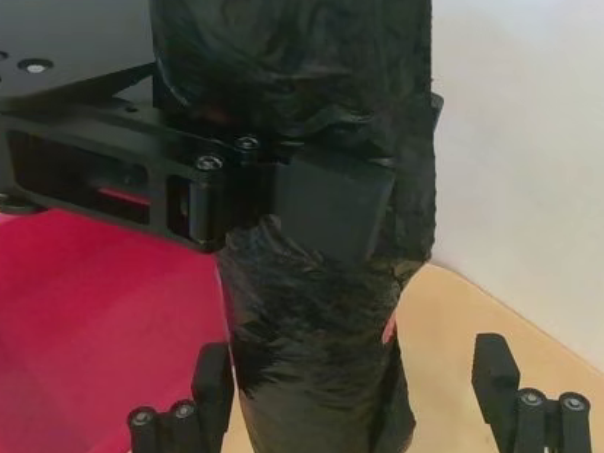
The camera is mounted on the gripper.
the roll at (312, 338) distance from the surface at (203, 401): 3.2 cm
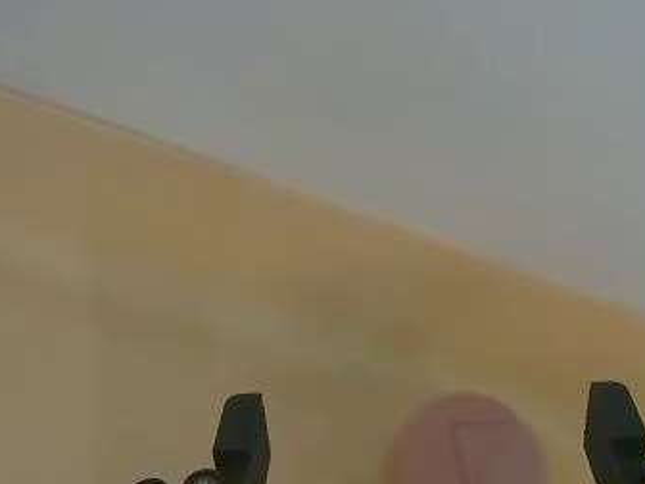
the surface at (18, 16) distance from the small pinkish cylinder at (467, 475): 20.4 cm
